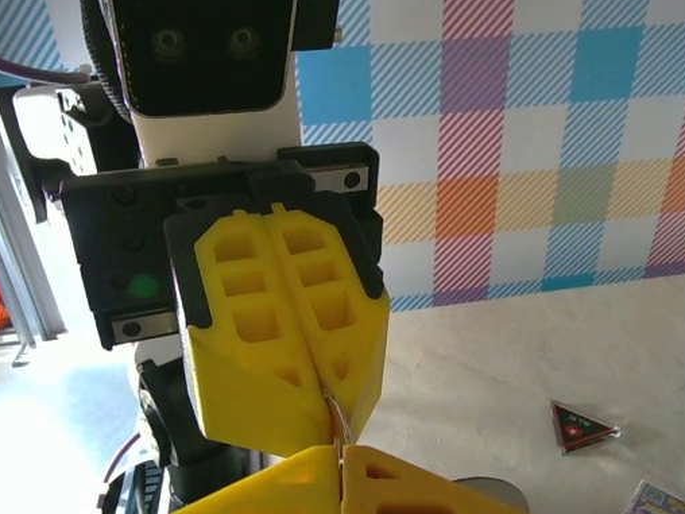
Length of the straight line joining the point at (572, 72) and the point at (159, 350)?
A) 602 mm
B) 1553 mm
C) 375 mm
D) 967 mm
A)

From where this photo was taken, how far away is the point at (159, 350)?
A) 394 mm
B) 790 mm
A)

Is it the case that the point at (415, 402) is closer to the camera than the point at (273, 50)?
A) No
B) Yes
A)

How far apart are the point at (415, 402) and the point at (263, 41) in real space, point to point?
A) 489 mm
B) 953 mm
A)

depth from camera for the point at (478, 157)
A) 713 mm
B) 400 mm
A)

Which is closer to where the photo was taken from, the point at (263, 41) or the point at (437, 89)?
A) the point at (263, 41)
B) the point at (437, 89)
A)

